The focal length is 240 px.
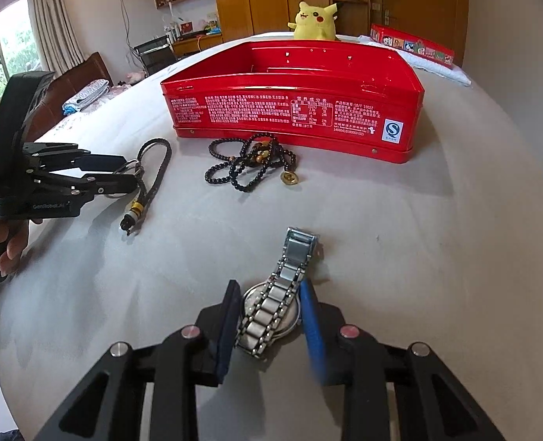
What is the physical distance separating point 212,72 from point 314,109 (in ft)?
0.61

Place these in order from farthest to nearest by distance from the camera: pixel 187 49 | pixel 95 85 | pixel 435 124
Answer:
pixel 187 49, pixel 95 85, pixel 435 124

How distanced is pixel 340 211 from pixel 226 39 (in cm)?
261.2

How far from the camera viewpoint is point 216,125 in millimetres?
219

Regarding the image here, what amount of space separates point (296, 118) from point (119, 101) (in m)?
0.47

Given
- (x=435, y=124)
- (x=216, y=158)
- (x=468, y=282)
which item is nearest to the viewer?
(x=468, y=282)

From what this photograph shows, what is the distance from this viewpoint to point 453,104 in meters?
0.29

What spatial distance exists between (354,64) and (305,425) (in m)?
0.42

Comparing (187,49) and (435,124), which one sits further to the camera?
(187,49)

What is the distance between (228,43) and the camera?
75.5cm

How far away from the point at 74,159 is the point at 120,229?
107 millimetres

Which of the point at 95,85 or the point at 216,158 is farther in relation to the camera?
the point at 95,85

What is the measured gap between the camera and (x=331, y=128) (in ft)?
0.60

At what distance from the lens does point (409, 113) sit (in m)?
0.15

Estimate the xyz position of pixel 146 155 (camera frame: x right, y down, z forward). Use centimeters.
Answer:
(-13.5, -7.1, 22.9)

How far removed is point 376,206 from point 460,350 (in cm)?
11.0

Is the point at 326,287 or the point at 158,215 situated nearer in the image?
the point at 326,287

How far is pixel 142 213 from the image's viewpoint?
0.17 m

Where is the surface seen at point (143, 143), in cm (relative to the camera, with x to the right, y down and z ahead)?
(-15.3, -9.4, 24.9)

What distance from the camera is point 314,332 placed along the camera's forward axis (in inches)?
3.05

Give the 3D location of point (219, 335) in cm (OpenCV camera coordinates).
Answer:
(-1.8, 3.9, 7.4)

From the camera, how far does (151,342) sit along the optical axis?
0.348 feet

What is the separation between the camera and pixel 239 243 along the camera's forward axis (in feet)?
0.47
